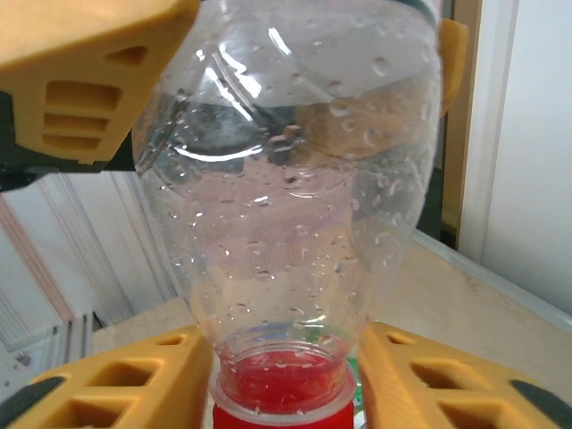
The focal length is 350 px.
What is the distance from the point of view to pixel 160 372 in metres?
0.07

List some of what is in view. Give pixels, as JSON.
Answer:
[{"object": "clear bottle", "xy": [286, 222]}]

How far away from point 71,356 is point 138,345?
2.426 feet

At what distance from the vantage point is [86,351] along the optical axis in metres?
0.67

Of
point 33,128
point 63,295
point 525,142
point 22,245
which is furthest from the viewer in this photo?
point 63,295

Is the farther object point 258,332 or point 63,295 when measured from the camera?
point 63,295

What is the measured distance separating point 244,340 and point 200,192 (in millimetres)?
33

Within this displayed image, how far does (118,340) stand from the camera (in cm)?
68.5

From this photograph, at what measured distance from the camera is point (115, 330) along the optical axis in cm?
71.1

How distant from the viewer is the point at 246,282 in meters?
0.07

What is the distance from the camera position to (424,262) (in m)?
0.74

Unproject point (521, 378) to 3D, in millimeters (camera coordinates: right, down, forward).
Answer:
(44, 30, 64)

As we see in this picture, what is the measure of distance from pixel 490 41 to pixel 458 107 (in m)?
0.13

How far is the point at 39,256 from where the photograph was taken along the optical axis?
68.3 cm

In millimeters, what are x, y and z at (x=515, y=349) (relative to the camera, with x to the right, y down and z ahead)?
(354, 209, 534)

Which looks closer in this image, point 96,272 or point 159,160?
point 159,160

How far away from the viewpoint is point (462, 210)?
790 millimetres

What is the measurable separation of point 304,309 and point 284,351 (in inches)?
0.40
